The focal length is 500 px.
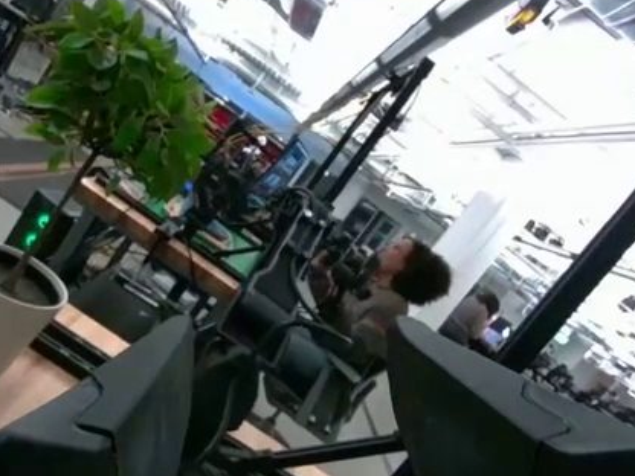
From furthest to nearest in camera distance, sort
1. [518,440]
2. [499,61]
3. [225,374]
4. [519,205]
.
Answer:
[519,205] > [499,61] > [225,374] > [518,440]

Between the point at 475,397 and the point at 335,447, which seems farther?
the point at 335,447

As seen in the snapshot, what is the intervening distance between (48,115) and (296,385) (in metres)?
0.40

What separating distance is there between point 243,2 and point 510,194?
10.348 feet

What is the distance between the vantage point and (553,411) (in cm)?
6.9

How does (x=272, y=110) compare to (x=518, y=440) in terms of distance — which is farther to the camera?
(x=272, y=110)

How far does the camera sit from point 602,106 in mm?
3508

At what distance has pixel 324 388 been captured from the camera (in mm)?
528

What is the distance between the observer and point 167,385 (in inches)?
3.02

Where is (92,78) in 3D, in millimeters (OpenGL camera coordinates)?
(-220, 156, -463)

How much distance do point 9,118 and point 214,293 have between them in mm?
4165

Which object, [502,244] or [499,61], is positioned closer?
[499,61]

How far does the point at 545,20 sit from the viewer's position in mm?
3234

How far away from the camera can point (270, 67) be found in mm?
4955

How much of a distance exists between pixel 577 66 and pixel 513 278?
207.1 centimetres

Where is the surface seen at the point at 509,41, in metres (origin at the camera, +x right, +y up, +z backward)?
(1.313, 1.360, -3.649)

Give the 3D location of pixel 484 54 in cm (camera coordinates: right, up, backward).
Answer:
(123.8, 138.1, -392.9)

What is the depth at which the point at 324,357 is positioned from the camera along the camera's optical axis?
543mm

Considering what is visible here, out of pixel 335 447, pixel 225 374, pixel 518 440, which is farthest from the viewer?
pixel 335 447

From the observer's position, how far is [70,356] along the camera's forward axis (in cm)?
68.3

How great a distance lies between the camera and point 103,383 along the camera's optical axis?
0.223 feet

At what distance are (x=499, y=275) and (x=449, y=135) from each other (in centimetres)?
144.9

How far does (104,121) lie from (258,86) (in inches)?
185.89
